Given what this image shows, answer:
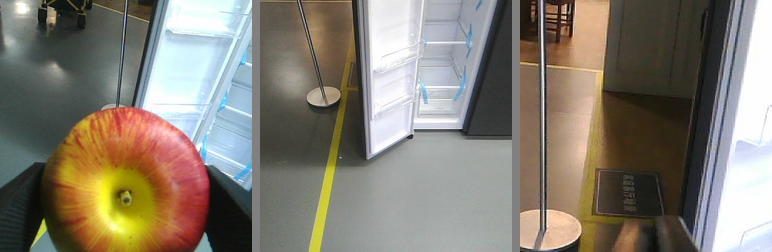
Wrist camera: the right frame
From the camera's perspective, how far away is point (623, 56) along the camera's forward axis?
3866 mm

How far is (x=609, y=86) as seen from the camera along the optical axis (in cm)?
393.6

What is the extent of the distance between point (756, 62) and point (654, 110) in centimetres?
242.9

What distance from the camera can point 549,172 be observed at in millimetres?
2392

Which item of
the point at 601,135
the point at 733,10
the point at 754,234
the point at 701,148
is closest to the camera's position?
the point at 733,10

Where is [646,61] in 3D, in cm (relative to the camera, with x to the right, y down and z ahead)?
(0.0, -48.2, 389.1)

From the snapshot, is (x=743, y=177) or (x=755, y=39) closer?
(x=755, y=39)

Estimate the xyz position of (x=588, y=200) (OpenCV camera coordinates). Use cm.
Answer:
(-24.2, 31.3, 217.0)

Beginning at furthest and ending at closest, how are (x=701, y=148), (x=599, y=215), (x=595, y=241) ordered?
(x=599, y=215)
(x=595, y=241)
(x=701, y=148)

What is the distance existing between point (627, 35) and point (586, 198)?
6.260 ft

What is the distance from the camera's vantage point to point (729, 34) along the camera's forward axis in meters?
0.96

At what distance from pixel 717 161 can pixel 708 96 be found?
13.3 cm

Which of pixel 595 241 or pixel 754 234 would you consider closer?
pixel 754 234

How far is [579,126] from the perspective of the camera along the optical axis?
3006 millimetres

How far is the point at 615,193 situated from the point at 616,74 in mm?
1797

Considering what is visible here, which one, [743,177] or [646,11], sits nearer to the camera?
[743,177]

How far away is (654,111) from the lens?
3423mm

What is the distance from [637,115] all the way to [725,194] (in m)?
2.25

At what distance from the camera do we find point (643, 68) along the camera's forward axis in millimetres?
3905

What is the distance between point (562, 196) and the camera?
2.18m

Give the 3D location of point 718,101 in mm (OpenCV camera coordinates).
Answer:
(140, -47, 1000)

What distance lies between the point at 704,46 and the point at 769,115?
19.8cm

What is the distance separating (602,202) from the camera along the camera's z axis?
2162mm
